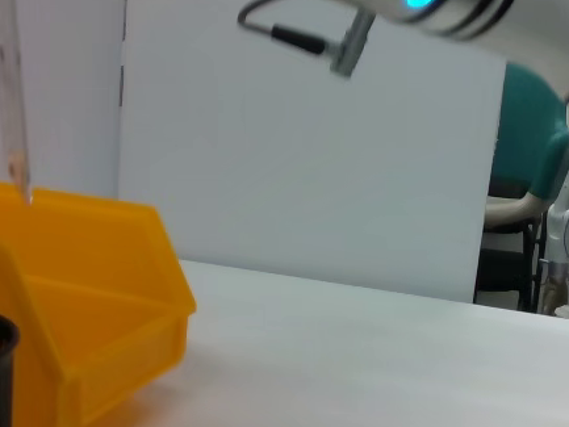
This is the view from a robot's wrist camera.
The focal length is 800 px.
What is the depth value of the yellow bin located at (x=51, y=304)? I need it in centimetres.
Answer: I'd say 53 centimetres.
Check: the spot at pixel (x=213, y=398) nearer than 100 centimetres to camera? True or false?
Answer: True.
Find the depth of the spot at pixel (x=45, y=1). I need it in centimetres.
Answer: Maybe 69 centimetres.
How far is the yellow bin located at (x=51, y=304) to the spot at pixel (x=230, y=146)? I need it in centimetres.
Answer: Straight line: 34 centimetres.
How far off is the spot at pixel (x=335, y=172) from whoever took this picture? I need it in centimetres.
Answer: The depth is 81 centimetres.
